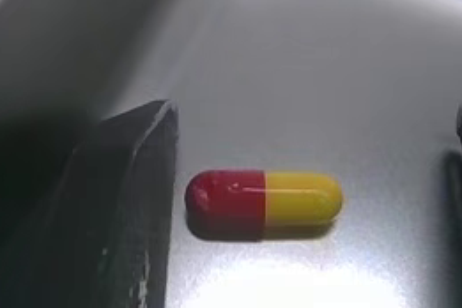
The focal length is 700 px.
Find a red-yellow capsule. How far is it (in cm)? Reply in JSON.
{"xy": [239, 202], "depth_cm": 9.1}
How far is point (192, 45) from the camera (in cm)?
11.3
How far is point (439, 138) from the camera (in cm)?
10.5
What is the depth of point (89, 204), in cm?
7.5
